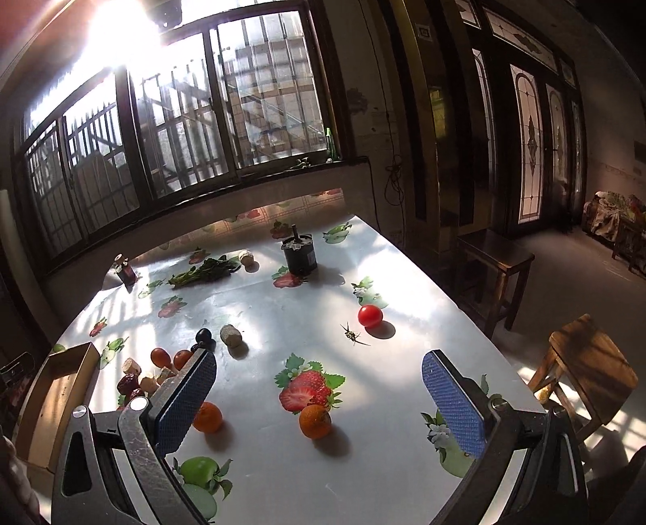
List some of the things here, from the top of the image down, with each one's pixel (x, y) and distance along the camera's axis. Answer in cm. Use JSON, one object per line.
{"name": "wooden stool", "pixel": [496, 252], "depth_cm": 90.7}
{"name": "small dark bottle", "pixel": [121, 266], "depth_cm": 62.3}
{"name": "green leafy vegetable", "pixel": [211, 269], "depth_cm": 51.9}
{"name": "red tomato", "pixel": [369, 316], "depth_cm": 30.5}
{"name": "red tomato", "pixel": [160, 358], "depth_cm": 29.2}
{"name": "red tomato", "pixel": [181, 358], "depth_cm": 28.7}
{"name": "orange fruit", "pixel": [208, 419], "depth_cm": 20.8}
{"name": "orange fruit", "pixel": [315, 421], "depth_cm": 18.8}

